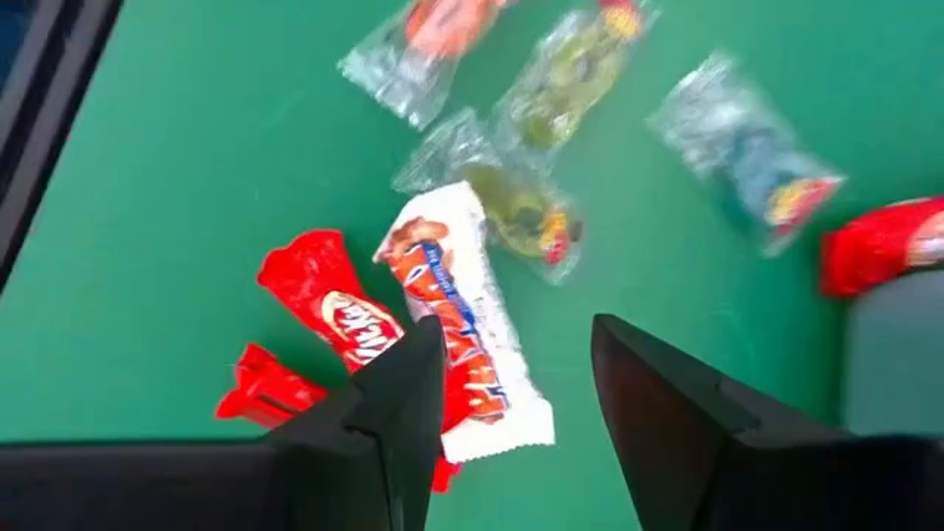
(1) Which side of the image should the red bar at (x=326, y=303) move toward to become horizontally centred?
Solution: Right
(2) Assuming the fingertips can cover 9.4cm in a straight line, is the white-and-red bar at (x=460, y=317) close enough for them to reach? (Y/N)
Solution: Y
